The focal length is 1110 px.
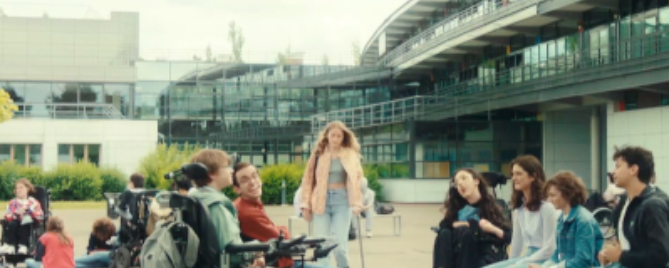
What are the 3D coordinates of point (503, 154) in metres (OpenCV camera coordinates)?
(7.30, 0.91, 47.33)

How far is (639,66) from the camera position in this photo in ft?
110

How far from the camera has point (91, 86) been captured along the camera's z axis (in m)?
69.0

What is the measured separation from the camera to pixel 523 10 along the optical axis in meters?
42.1

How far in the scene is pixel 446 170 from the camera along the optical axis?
47.4 m

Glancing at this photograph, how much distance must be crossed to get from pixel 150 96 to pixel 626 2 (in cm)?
4130

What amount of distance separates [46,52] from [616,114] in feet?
153

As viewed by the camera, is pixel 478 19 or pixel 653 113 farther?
pixel 478 19

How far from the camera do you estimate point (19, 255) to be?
16509 mm

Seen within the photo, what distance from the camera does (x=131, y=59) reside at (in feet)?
242

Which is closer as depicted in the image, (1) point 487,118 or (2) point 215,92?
(1) point 487,118

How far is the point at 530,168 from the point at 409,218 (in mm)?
23492

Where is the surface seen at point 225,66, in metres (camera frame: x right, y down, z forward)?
(-6.94, -4.36, 71.68)

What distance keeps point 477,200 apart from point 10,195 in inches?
1566

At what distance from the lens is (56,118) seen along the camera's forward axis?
6030 centimetres

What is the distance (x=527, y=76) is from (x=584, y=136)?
3637mm

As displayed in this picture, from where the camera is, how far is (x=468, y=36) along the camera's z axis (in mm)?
47810

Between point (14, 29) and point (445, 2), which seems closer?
point (445, 2)

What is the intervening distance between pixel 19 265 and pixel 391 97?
49956 millimetres

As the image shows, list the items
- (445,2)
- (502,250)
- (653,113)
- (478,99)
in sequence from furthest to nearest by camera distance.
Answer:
(445,2), (478,99), (653,113), (502,250)

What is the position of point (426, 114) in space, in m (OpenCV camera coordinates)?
(3.98, -0.83, 47.55)

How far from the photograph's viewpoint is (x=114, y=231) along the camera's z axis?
681 inches

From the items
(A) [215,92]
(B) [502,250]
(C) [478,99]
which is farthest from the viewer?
(A) [215,92]
